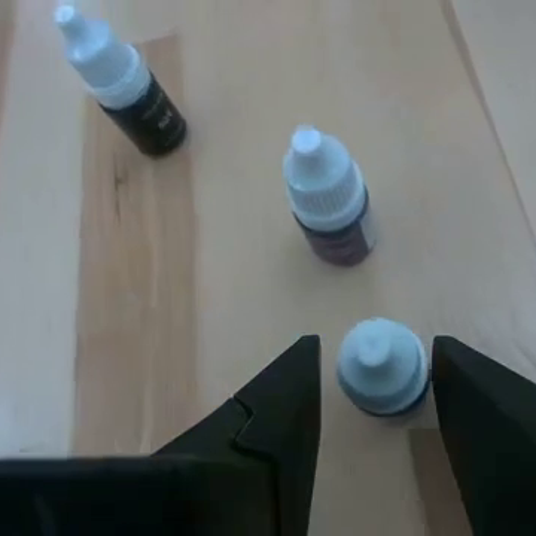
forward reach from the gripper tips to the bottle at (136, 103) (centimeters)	5.1
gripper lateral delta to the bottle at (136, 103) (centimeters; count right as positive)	-6.6
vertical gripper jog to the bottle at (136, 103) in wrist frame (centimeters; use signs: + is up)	+5.2
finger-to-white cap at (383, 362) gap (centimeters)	1.8
